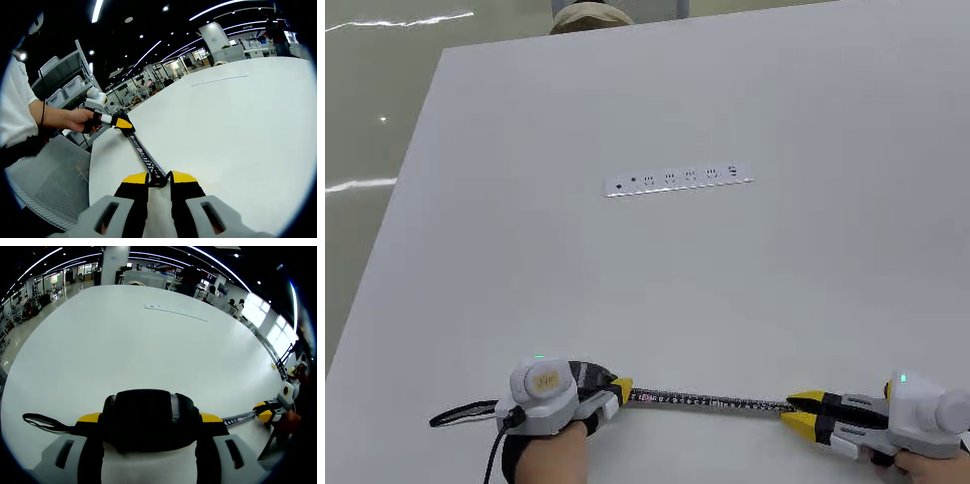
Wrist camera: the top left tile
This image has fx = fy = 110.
Looking at this photo, what's the depth of the blade located at (142, 151) in meters?
0.20 m
Of the spot at (110, 174) and the spot at (206, 45), which one is farther from the camera?
The spot at (206, 45)
Judging by depth only, is the spot at (209, 50) nearer to the viewer than the spot at (81, 70)? Return a boolean.
False
